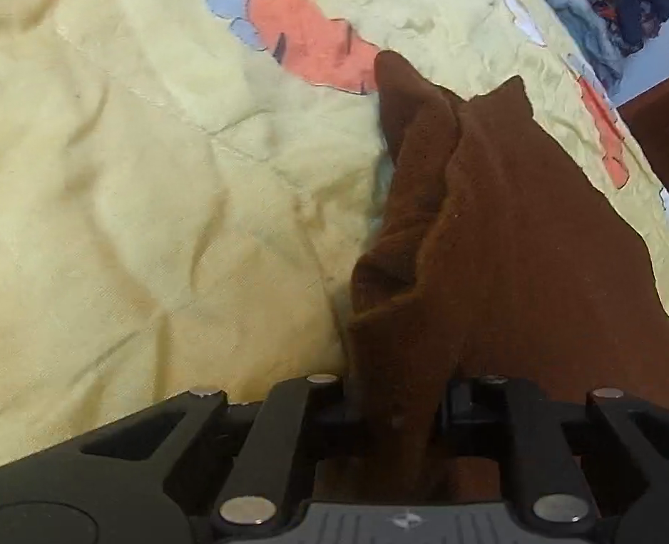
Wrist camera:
Point (x=412, y=238) has a depth from the camera of 16.4 cm.
The segment joining point (x=297, y=48) and point (x=189, y=16) has a length of 4.7 cm.
From the viewpoint of this photo, point (x=252, y=19) is 17.9 cm away.
Point (x=189, y=16) is farther from the camera than point (x=60, y=278) by 5.0 cm.
Point (x=60, y=278) and point (x=259, y=219) are 6.1 cm apart.
The distance of point (x=412, y=238) from point (x=252, y=19) is about 10.0 cm.
The photo places point (x=297, y=48) at a depth of 19.0 cm.
Measured from the camera, point (x=259, y=219) is 15.1 cm away.
